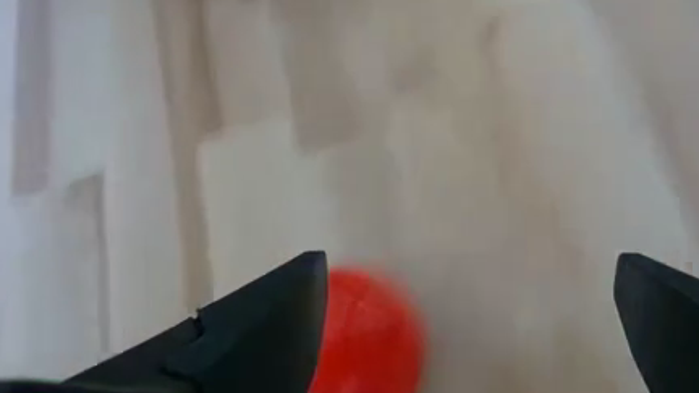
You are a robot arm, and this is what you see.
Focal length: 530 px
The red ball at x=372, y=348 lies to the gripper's left.
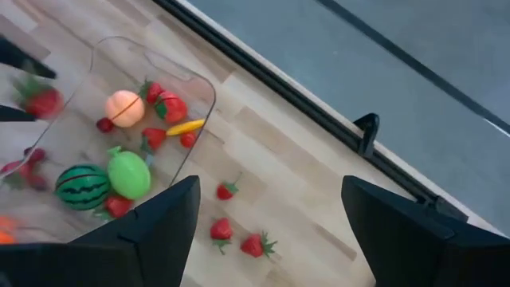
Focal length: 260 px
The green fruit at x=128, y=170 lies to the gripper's left.
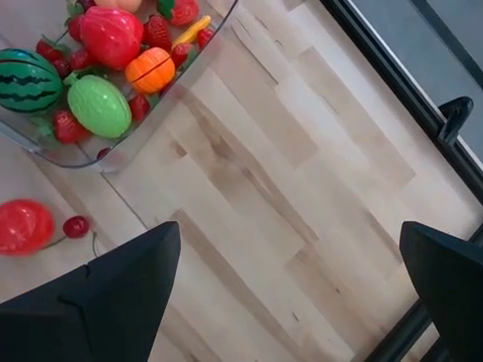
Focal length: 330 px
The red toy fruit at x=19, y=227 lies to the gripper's left.
